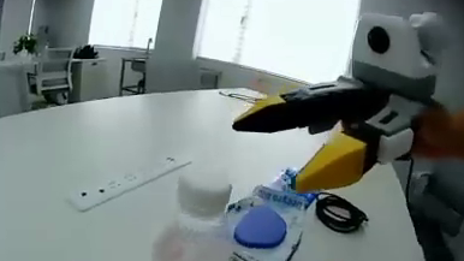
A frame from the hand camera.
Horizontally in the camera view, the space between the white power strip and the bottle at (191, 249) lies on which side of the bottle at (191, 249), left or right?

left

If the camera faces along -z, as in OpenGL, which would have the larger z coordinate, the white power strip or the white cap at (202, 189)?

the white cap

Suppose you skip the bottle at (191, 249) except when it is nearer the camera than the white power strip. Do you skip the bottle at (191, 249)?

no

Suppose the robot is aiming for the white power strip but is positioned above the white cap at (202, 189) by mistake. To fix this, should it move right or left?

left

